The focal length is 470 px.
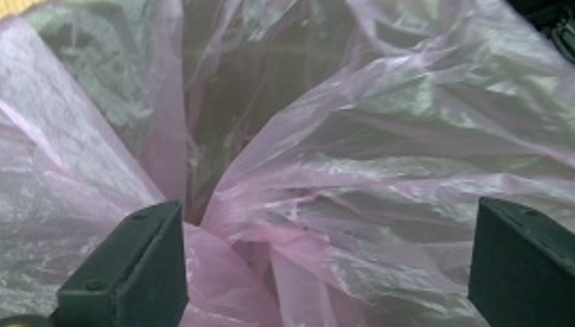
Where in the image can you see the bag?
[353, 154]

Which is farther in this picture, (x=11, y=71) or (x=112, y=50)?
(x=112, y=50)

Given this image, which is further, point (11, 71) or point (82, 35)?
point (82, 35)

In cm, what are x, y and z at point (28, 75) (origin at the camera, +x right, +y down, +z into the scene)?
(-7.5, -2.5, 13.8)

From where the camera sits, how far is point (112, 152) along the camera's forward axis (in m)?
0.143

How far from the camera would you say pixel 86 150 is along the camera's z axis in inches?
5.47

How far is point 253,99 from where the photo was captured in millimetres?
192

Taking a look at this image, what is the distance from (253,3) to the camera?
6.93 inches

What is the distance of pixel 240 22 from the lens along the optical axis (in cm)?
17.8

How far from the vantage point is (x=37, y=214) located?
0.124 metres

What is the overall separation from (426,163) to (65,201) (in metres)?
0.109

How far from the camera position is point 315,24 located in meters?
0.175

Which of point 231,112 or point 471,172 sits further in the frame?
point 231,112

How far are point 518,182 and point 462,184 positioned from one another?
0.052 ft

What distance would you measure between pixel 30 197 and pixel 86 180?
15 mm

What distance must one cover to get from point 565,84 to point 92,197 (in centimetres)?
14.0

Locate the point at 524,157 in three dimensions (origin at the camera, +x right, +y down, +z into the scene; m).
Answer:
(0.072, -0.002, 0.141)

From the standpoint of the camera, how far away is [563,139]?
0.137m
